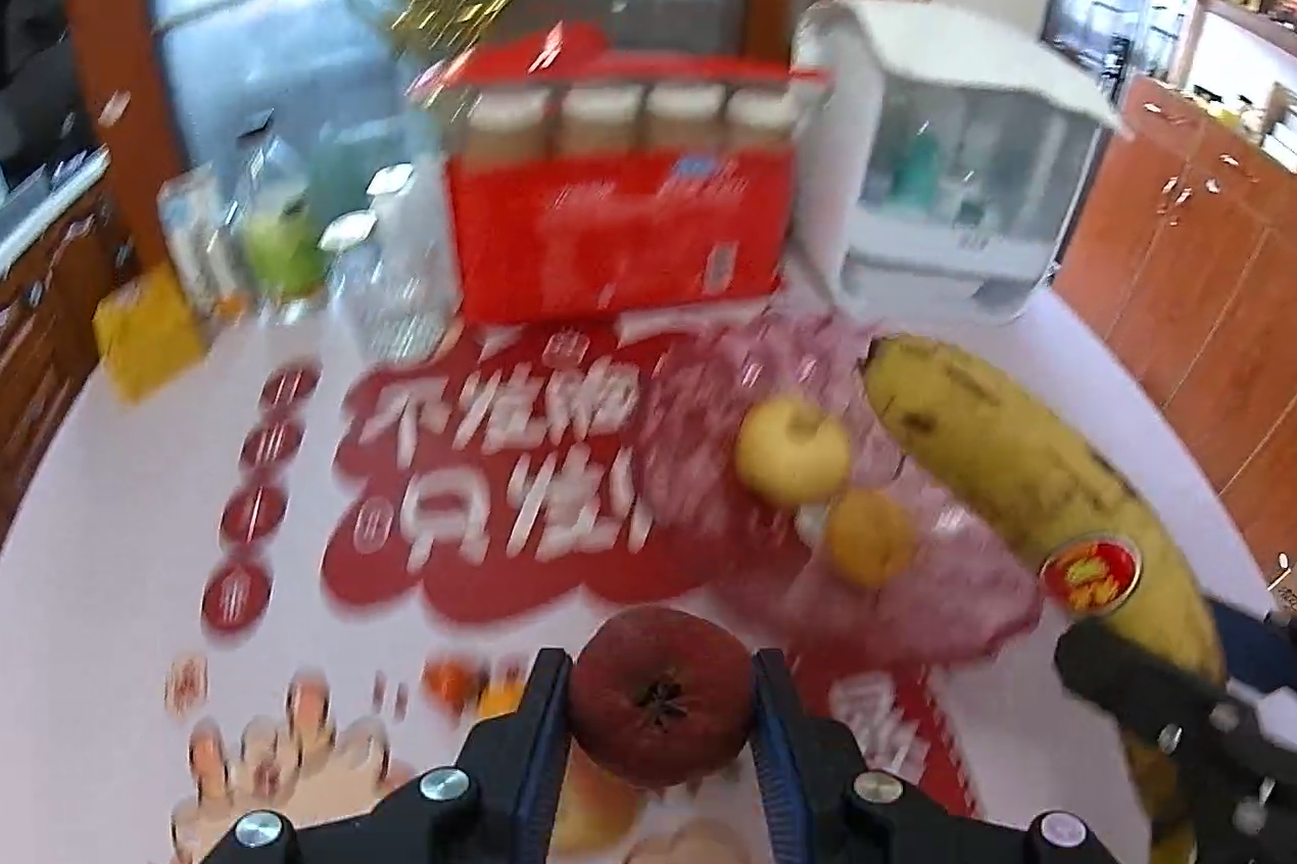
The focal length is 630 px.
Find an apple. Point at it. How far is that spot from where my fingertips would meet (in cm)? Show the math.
Where the fingertips would meet: pixel (648, 674), depth ≈ 13.1 cm
Apple: pixel (793, 451), depth ≈ 35.5 cm
Forward = object depth - fingertip depth = 35.5 - 13.1 = 22.4 cm
Right of the fingertips ≈ 8.3 cm
Down from the fingertips ≈ -6.8 cm
Straight-line distance = √(forward² + right² + down²) = √(22.4² + 8.3² + (-6.8)²) = 24.8 cm
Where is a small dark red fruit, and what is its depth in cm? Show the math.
Position in the image: (662, 696)
Edge pixels: (570, 697), (752, 697)
Apparent size = 752 - 570 = 182 px
Actual size ≈ 3.2 cm
Distance from the camera = focal length × actual size / apparent size = 630 × 3.2 / 182 = 11.1 cm
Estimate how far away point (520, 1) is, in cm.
42.7
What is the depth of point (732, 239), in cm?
48.2
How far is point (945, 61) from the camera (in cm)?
34.5
